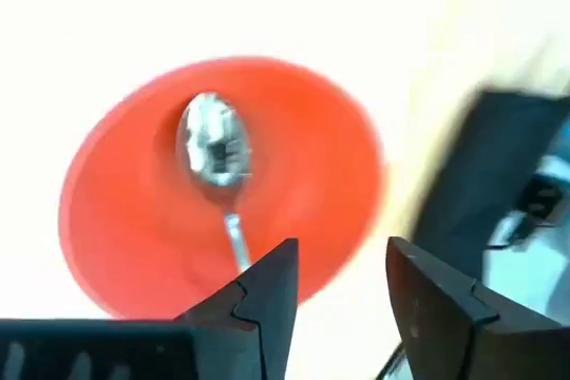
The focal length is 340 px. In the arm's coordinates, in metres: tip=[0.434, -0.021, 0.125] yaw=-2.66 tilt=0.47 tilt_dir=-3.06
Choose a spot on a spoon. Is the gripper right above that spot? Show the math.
Spoon: pixel (215, 148)
Going straight down, the gripper lands at: (252, 144)
Gap right in the image ≈ -0.021 m
Gap up in the image ≈ 0.004 m
Image right, in the arm's axes = (cos(yaw), sin(yaw)) = (cos(-2.66), sin(-2.66)) = (-0.886, -0.463)
Image up, in the arm's axes = (-sin(yaw), cos(yaw)) = (0.463, -0.886)
Move = gap right * image right + gap up * image up = -0.021 * (-0.886, -0.463) + 0.004 * (0.463, -0.886) = (0.020, 0.006) m
Goal = tip + move = (0.434, -0.021) + (0.020, 0.006) = (0.454, -0.015) m
Length of the move = sqrt(0.020^2 + 0.006^2) = 0.021 m
Lined up (within 0.02 m)? 0.021 >= 0.02, so no
